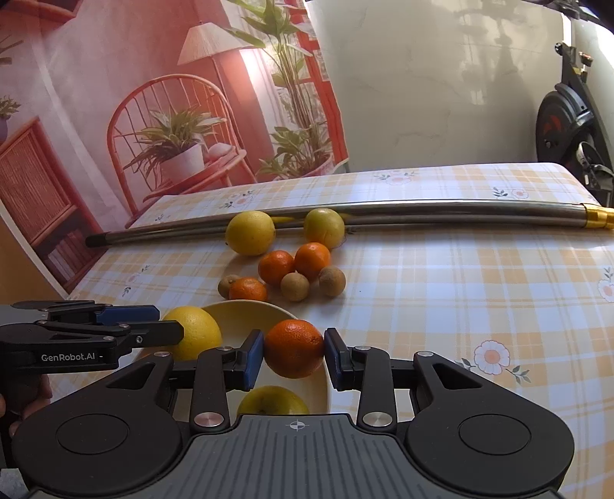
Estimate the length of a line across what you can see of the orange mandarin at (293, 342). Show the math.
Real size: about 2.8 cm
Edges: (293, 319), (293, 378)
Size in the image = 378 - 319 = 59 px
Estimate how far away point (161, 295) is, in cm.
35.4
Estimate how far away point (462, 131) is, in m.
1.065
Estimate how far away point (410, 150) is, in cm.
122.5
